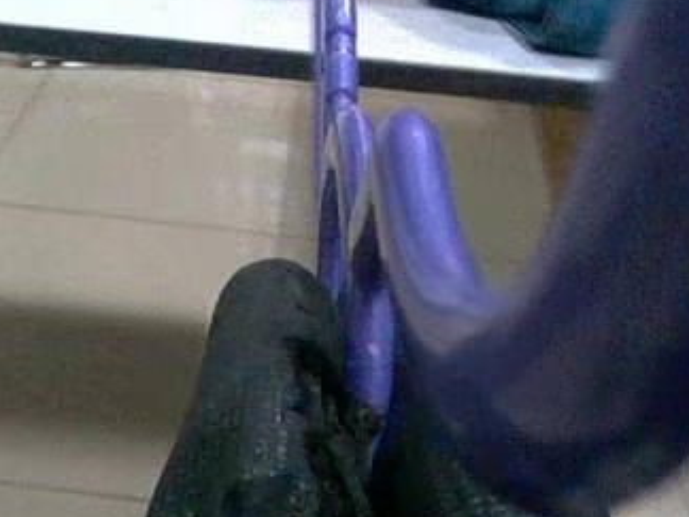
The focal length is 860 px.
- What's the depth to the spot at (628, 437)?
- 69 mm
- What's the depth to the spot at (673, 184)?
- 68 mm
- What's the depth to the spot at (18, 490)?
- 958 mm
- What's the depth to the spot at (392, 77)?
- 457 mm
